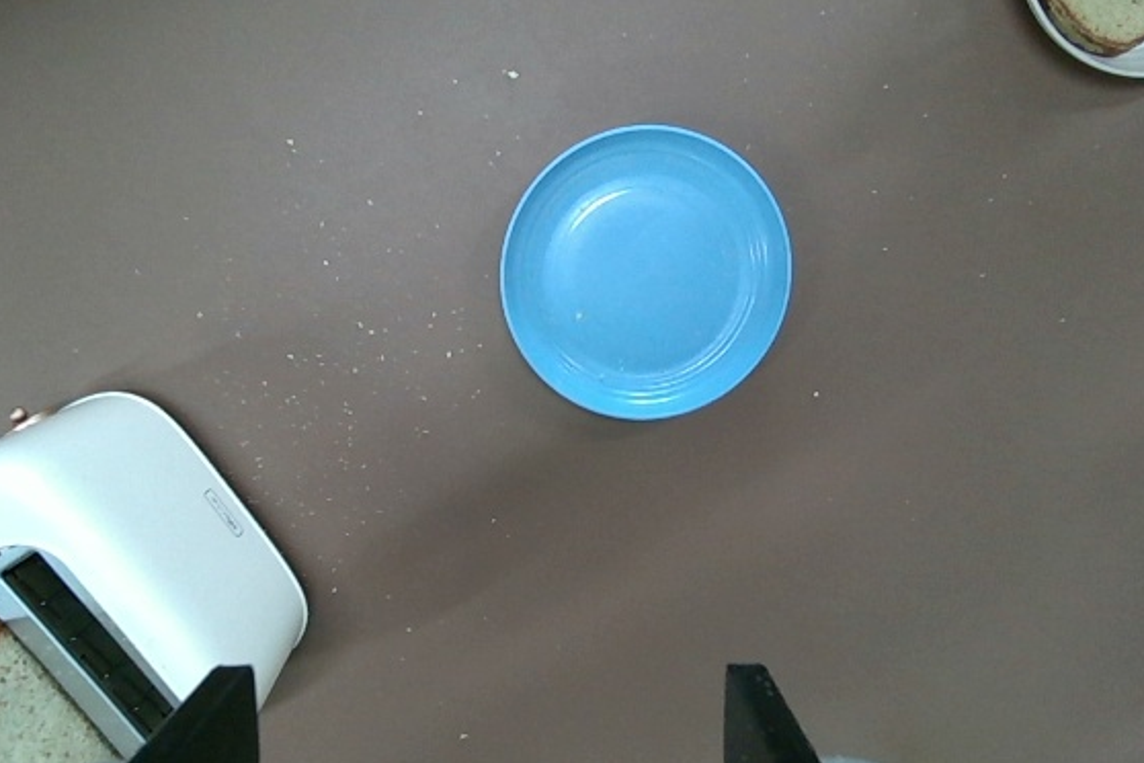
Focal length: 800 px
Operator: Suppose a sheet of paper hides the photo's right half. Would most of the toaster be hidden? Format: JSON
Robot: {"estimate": "no"}
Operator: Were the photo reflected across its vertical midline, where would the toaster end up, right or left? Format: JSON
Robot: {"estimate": "right"}
